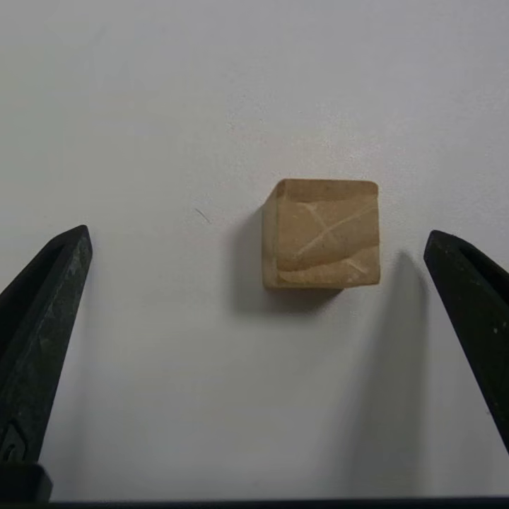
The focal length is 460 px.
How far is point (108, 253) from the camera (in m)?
0.132
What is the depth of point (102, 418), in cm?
12.8
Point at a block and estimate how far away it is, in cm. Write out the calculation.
Pixel: (322, 235)
Edge pixels: (320, 287), (322, 179)
Apparent size = √((322 - 320)² + (287 - 179)²) = 108 px
True size ≈ 2.6 cm
Depth = focal length × true size / apparent size = 460 × 2.6 / 108 = 11.1 cm
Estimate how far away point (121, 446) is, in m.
0.127
